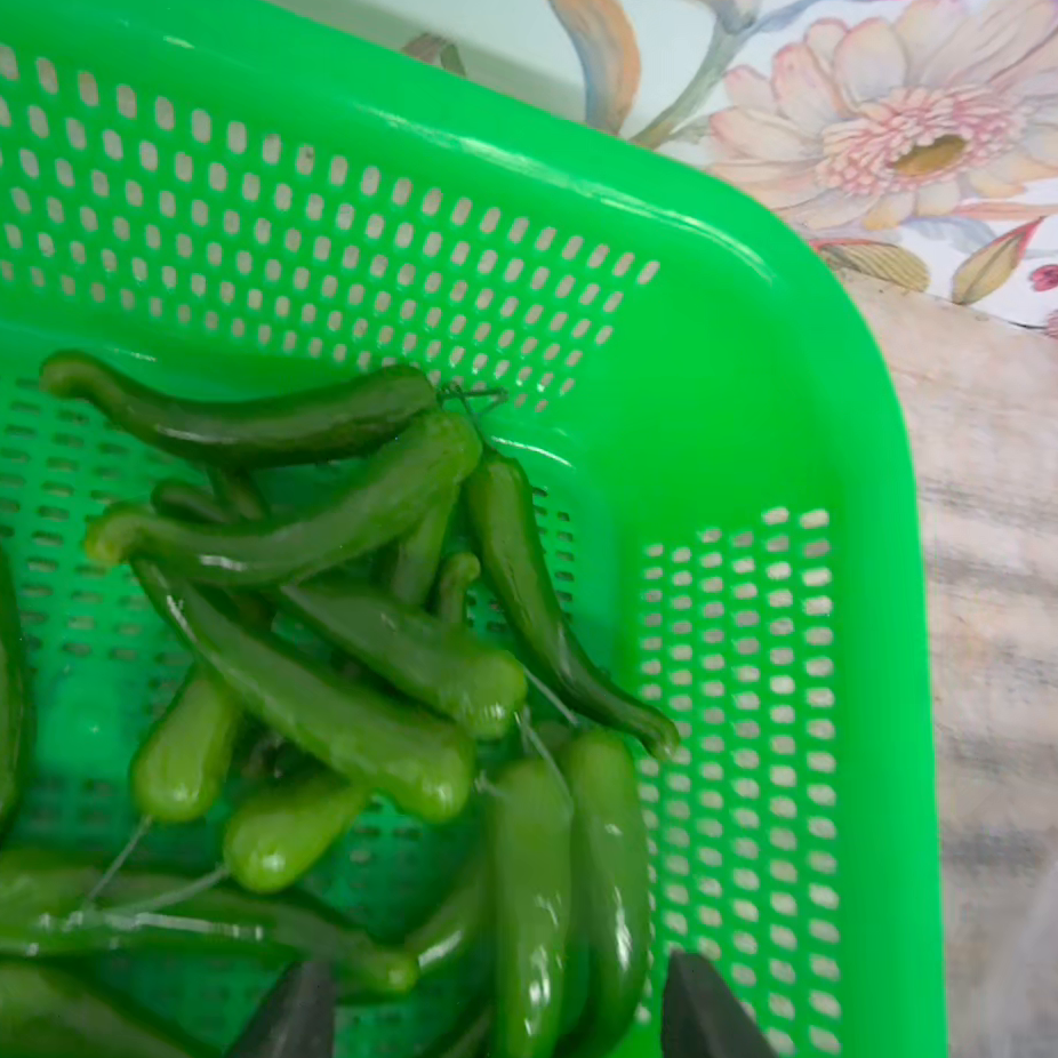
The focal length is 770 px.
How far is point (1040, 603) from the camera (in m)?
0.34
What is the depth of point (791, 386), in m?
0.20
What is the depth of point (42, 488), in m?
0.21
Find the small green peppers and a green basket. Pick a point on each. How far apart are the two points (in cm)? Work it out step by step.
Small green peppers: at (321, 719), depth ≈ 17.6 cm
Green basket: at (878, 612), depth ≈ 18.1 cm
Offset in the image plane ≈ 13.2 cm
Depth offset = 18.1 - 17.6 = 0.5 cm
Straight-line distance = sqrt(offset in the image plane^2 + depth offset^2) = sqrt(13.2^2 + 0.5^2) = 13.2 cm
